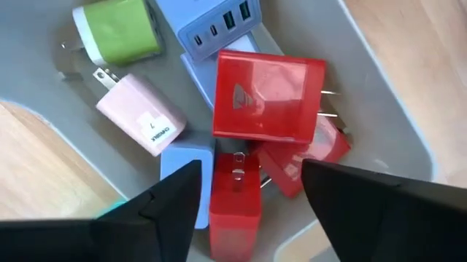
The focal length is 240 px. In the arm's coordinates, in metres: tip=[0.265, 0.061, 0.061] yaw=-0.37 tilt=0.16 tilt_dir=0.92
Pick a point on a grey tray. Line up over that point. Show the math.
Grey tray: pixel (379, 109)
Where the gripper would land: (243, 138)
Gap right in the image ~ 0.066 m
Gap up in the image ~ 0.026 m
Image right, in the arm's axes = (cos(yaw), sin(yaw)) = (cos(-0.37), sin(-0.37)) = (0.932, -0.362)
Image up, in the arm's axes = (-sin(yaw), cos(yaw)) = (0.362, 0.932)
Move = gap right * image right + gap up * image up = 0.066 * (0.932, -0.362) + 0.026 * (0.362, 0.932) = (0.071, 0.000) m
Goal = tip + move = (0.265, 0.061) + (0.071, 0.000) = (0.336, 0.061) m
Distance to move = sqrt(0.071**2 + 0.000**2) = 0.071 m
Lined up already (within 0.02 m)? 0.071 >= 0.02, so no
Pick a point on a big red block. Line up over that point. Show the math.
Big red block: pixel (269, 98)
Where the gripper would land: (243, 138)
Gap right in the image ~ 0.009 m
Gap up in the image ~ 0.031 m
Image right, in the arm's axes = (cos(yaw), sin(yaw)) = (cos(-0.37), sin(-0.37)) = (0.932, -0.362)
Image up, in the arm's axes = (-sin(yaw), cos(yaw)) = (0.362, 0.932)
Move = gap right * image right + gap up * image up = 0.009 * (0.932, -0.362) + 0.031 * (0.362, 0.932) = (0.020, 0.026) m
Goal = tip + move = (0.265, 0.061) + (0.020, 0.026) = (0.285, 0.087) m
Distance to move = sqrt(0.020**2 + 0.026**2) = 0.033 m
Lined up already (within 0.02 m)? 0.033 >= 0.02, so no
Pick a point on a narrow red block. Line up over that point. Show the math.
Narrow red block: pixel (233, 207)
Where the gripper would land: (243, 138)
Gap right in the image ~ -0.009 m
Gap up in the image ~ -0.026 m
Image right, in the arm's axes = (cos(yaw), sin(yaw)) = (cos(-0.37), sin(-0.37)) = (0.932, -0.362)
Image up, in the arm's axes = (-sin(yaw), cos(yaw)) = (0.362, 0.932)
Move = gap right * image right + gap up * image up = -0.009 * (0.932, -0.362) + (-0.026) * (0.362, 0.932) = (-0.018, -0.021) m
Goal = tip + move = (0.265, 0.061) + (-0.018, -0.021) = (0.247, 0.040) m
Distance to move = sqrt((-0.018)**2 + (-0.021)**2) = 0.028 m
Lined up already (within 0.02 m)? 0.028 >= 0.02, so no
